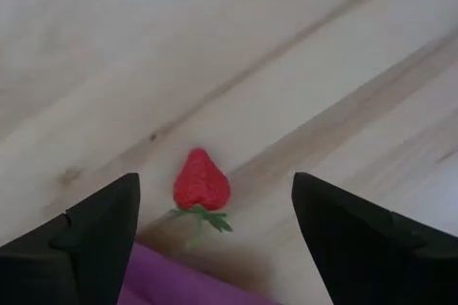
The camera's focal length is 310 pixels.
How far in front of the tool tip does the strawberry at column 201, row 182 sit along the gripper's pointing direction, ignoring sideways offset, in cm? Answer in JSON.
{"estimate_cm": 4.9}

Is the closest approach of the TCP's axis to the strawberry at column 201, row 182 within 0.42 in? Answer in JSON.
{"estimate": false}

